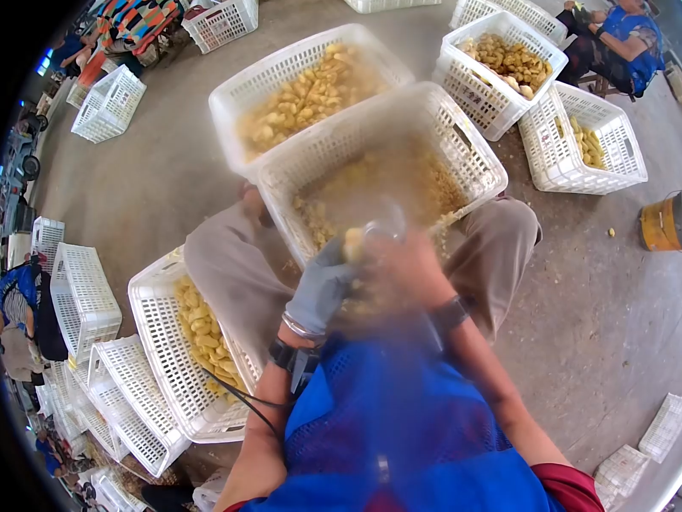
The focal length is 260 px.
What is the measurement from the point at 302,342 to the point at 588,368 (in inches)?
48.24

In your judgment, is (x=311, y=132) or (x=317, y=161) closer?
(x=311, y=132)

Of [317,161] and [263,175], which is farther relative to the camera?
[317,161]

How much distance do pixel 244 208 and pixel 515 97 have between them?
2.704 feet

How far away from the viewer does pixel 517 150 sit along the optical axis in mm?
787

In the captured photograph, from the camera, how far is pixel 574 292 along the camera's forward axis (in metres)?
0.725

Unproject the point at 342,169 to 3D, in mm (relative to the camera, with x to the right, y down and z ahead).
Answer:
(-2, -278, 815)

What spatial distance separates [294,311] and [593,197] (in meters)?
1.255

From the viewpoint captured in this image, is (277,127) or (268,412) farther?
(277,127)

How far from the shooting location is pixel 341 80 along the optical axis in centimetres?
70.4

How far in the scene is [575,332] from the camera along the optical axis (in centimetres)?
71.2

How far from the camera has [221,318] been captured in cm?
41.6

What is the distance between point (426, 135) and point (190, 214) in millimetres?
893

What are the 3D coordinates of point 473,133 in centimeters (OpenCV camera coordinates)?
(30.8, -30.3, 52.7)

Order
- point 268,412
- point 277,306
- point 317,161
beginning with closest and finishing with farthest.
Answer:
1. point 268,412
2. point 277,306
3. point 317,161

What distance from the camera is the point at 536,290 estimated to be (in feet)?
2.444

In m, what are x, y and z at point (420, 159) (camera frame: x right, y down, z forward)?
(0.255, -0.326, 0.807)

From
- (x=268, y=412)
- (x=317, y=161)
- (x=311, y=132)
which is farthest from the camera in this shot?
(x=317, y=161)

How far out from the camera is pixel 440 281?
33.1 cm

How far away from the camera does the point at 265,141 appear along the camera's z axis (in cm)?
72.3

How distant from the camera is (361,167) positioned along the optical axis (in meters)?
0.819

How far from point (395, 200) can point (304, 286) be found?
58.4 centimetres

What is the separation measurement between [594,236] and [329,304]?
1156 mm
